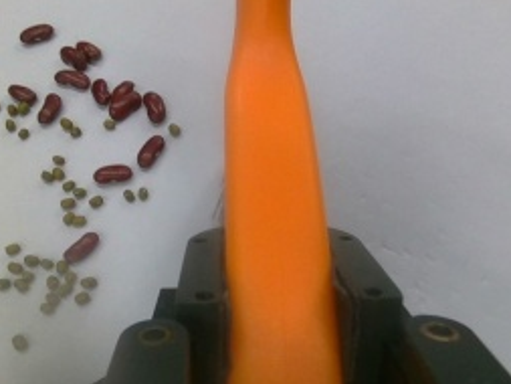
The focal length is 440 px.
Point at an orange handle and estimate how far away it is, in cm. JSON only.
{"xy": [277, 199], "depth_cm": 8.0}
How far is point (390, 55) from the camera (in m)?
0.206
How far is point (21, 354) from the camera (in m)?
0.150
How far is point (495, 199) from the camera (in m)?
0.174
